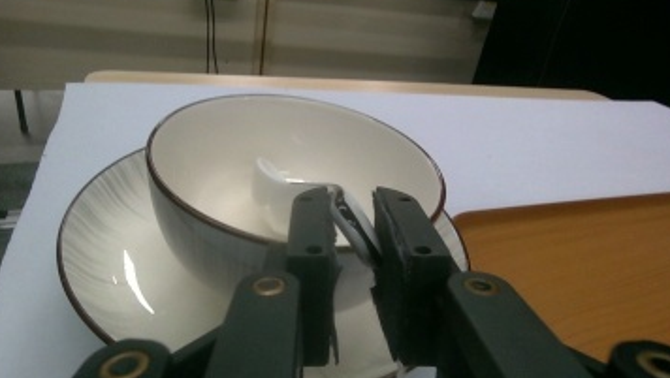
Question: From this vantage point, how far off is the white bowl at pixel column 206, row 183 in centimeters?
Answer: about 17.8 centimeters

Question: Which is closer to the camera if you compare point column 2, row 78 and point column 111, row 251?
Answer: point column 111, row 251

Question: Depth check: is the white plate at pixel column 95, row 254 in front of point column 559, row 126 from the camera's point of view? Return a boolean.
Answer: true

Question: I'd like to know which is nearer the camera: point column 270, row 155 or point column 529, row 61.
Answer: point column 270, row 155

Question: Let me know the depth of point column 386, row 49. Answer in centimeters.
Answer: about 162.0 centimeters

